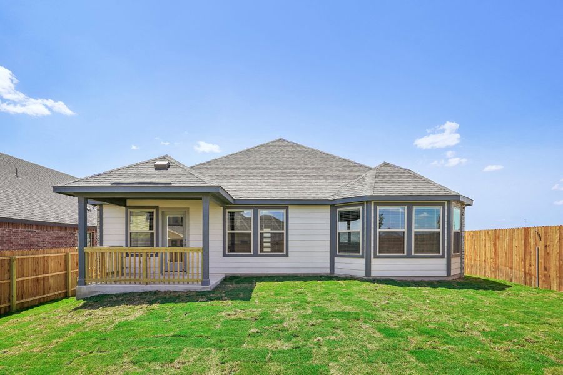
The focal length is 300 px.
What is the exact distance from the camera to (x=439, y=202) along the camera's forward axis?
9.73 metres

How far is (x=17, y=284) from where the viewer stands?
22.8ft

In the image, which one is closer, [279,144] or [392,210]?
[392,210]

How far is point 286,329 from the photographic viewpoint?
4.91 metres

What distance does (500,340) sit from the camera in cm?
446

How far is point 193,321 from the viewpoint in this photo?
210 inches

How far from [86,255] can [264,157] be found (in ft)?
24.0

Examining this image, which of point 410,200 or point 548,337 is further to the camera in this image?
point 410,200

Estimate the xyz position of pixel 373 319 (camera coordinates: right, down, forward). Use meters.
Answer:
(1.65, 2.36, 5.42)

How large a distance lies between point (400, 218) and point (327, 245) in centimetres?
260

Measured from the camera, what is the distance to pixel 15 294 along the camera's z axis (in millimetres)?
6785

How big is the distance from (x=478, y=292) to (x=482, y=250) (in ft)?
15.3

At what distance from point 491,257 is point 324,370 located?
10597 millimetres

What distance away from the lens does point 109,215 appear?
34.1 feet

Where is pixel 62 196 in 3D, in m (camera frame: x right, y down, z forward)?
(-11.94, 0.49, 16.50)

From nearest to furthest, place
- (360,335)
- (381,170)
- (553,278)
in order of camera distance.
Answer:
1. (360,335)
2. (553,278)
3. (381,170)

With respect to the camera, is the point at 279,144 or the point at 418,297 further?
the point at 279,144

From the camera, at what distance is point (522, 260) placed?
31.3 feet

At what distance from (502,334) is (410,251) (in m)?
5.03

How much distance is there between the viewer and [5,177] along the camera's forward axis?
1375 cm

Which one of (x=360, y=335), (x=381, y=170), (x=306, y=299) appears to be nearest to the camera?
(x=360, y=335)

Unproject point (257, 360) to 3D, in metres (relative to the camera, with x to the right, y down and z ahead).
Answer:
(-0.30, 2.17, 3.80)

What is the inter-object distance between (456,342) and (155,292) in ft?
22.0
